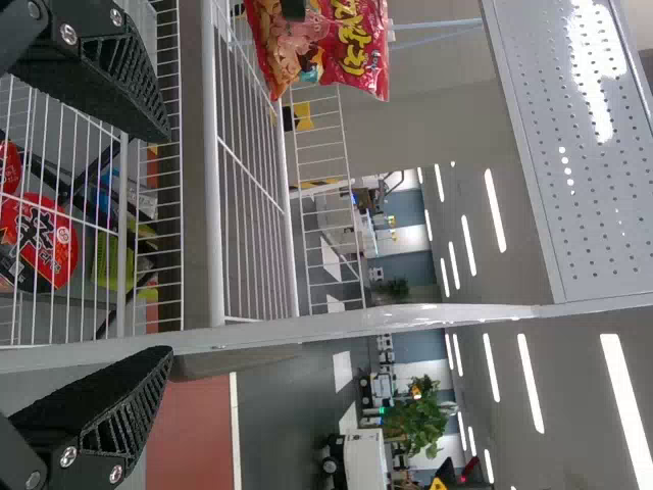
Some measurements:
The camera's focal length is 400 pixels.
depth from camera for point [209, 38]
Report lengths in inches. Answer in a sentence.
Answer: Seen from the camera, point [209, 38] lies at a depth of 15.1 in.
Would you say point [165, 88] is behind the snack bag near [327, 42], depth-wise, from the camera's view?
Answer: yes
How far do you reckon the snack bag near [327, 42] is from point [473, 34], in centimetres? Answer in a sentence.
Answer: Measured point to point, the snack bag near [327, 42] and point [473, 34] are 146.8 cm apart.
